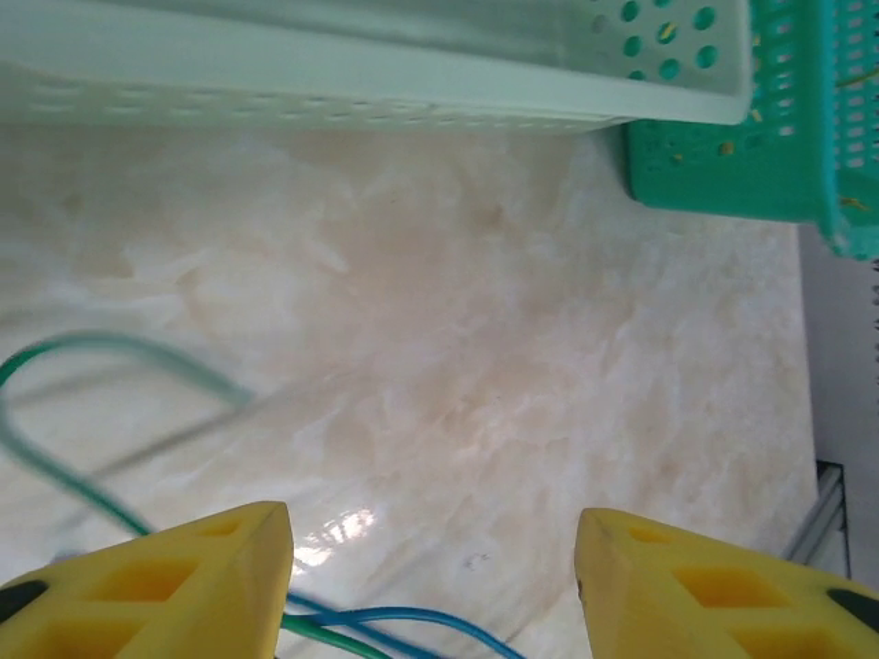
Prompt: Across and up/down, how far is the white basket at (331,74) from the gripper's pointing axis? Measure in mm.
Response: Left by 19 mm, then up by 71 mm.

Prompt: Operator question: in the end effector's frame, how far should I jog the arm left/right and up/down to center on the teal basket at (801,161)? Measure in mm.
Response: Right by 147 mm, then up by 40 mm.

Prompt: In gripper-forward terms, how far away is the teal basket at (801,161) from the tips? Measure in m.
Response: ~0.156 m.

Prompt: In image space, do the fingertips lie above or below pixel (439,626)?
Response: Above.

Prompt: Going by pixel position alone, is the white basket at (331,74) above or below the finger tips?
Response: Above.

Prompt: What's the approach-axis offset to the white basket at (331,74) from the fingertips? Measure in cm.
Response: ~4.0 cm.

